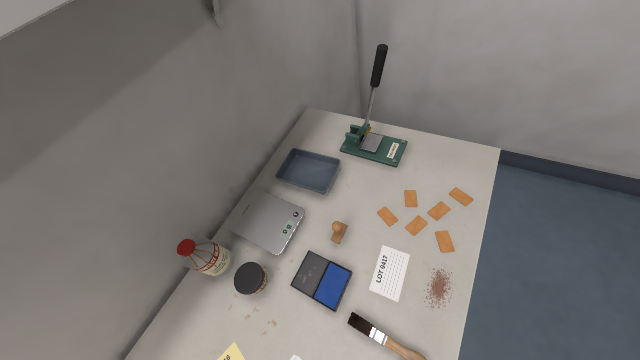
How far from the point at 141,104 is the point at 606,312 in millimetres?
1936

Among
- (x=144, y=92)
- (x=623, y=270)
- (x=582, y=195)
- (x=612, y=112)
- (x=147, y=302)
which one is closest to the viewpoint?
(x=144, y=92)

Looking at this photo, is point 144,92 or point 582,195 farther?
point 582,195

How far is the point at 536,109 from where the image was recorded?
1.172m

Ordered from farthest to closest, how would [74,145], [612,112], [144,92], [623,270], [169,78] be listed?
[623,270] > [612,112] > [169,78] > [144,92] > [74,145]

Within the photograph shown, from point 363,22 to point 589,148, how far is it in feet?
4.436

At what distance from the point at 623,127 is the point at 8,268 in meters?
2.088

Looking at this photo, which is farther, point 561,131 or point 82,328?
point 561,131

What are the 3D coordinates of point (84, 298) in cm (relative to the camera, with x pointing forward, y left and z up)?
(52.4, 53.5, -26.9)

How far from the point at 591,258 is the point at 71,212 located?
6.629 feet

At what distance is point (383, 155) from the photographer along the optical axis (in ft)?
2.675

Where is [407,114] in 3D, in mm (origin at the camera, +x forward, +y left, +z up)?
(1576, -597, 447)

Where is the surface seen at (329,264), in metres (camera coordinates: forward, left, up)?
(0.653, -0.027, -0.239)

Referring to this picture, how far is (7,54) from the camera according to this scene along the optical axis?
33.9 centimetres

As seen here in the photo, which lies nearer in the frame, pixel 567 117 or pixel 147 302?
pixel 147 302

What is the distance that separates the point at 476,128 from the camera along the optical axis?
1416 millimetres

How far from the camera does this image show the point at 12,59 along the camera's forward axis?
0.344 meters

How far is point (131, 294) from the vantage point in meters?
0.618

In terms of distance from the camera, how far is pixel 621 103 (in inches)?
39.16

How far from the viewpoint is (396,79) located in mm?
1404

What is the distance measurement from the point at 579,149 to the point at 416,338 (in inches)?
57.03

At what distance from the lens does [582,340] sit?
101.6 centimetres

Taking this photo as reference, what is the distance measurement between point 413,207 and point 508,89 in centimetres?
96.3
